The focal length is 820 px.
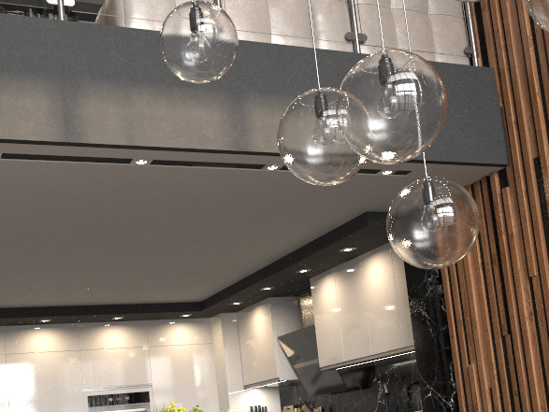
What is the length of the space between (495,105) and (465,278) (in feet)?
3.56

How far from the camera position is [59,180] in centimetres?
435

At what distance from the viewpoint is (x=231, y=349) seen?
865 cm

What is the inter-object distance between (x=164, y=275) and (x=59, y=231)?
1.80 m

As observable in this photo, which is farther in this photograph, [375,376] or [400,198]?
[375,376]

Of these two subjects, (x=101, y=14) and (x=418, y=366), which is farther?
(x=418, y=366)

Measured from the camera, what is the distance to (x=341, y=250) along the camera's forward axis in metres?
6.32

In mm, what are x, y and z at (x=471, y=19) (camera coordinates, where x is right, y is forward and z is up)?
(1196, 5268, 1115)

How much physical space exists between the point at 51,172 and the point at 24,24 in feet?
2.35

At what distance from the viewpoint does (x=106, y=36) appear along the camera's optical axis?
4090 mm

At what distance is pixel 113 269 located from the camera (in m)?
6.55

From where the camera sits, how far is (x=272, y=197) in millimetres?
5090

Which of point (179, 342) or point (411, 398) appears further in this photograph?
point (179, 342)

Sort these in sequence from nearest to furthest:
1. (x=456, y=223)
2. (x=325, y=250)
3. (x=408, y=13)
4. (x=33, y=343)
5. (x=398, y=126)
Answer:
1. (x=398, y=126)
2. (x=456, y=223)
3. (x=408, y=13)
4. (x=325, y=250)
5. (x=33, y=343)

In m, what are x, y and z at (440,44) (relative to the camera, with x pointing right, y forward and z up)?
(0.99, 5.12, 0.94)

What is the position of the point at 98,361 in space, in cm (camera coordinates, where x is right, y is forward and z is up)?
(-182, 830, -159)

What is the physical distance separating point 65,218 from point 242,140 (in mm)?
1408

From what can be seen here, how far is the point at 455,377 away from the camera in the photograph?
5.30 metres

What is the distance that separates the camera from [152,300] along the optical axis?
8098 mm

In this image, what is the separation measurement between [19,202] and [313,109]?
9.93 feet

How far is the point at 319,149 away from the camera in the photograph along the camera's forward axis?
6.55 ft

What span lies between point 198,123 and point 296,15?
0.97 metres

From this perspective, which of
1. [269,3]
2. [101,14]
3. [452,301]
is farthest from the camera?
[452,301]
